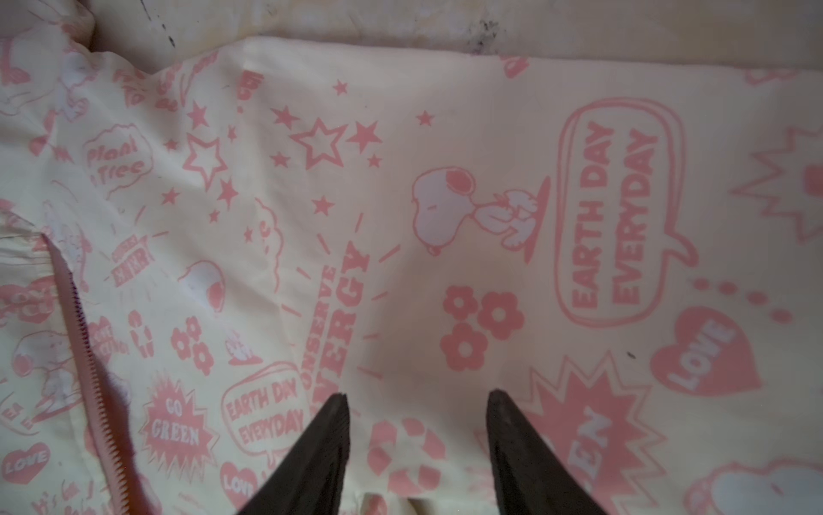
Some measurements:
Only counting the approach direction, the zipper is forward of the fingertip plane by 63 millimetres.
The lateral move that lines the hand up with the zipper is 205 millimetres to the left.
